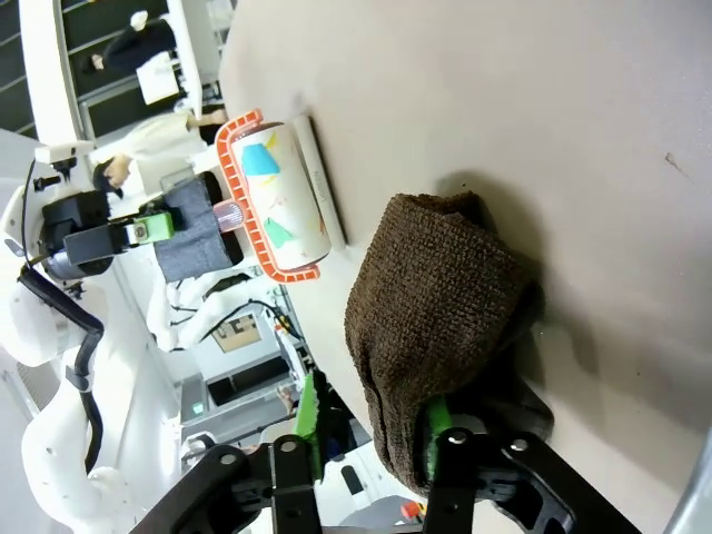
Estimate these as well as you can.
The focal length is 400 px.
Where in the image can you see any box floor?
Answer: I can't find the box floor in this picture.
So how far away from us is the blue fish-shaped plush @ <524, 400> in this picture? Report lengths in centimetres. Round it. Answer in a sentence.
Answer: I'd need a view that shows the blue fish-shaped plush, and this one doesn't.
I'd like to know the distance between point <471, 155> and the table @ <501, 111>. Report lengths in centimetres. Round it. Tell me briefly.
Answer: Just about 3 centimeters.
